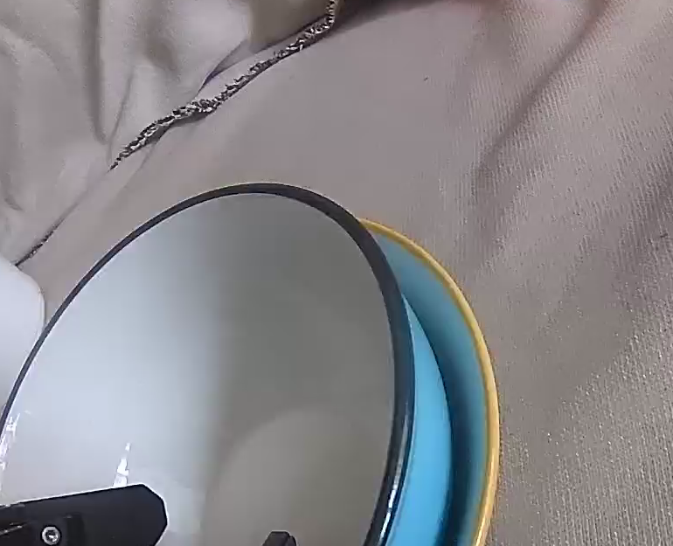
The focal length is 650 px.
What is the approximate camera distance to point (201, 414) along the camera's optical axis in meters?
0.167

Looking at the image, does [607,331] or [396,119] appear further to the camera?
[396,119]

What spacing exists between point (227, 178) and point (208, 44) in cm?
14.4

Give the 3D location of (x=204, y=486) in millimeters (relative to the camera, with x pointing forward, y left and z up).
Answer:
(167, 36, -56)

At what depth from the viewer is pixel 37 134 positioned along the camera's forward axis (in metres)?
0.490

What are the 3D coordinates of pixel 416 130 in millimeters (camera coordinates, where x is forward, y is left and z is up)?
(286, -35, 64)

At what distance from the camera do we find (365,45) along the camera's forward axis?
1.196ft

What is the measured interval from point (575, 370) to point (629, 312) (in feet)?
0.078

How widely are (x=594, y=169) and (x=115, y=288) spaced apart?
16.0cm

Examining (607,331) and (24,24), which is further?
(24,24)

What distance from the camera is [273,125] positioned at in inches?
14.41

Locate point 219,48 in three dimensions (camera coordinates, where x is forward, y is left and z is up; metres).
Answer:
(0.448, 0.084, 0.164)

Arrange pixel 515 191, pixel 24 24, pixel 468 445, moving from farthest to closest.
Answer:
pixel 24 24
pixel 515 191
pixel 468 445

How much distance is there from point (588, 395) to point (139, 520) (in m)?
0.126

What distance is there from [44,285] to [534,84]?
34.5cm

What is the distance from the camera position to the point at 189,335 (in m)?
0.163

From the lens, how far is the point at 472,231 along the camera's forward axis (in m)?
0.230

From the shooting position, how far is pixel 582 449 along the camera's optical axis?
16.2 cm

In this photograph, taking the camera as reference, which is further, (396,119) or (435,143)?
(396,119)

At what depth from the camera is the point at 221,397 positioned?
165mm

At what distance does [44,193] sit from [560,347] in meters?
0.468

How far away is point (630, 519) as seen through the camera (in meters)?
0.143

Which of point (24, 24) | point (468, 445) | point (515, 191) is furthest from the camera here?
point (24, 24)
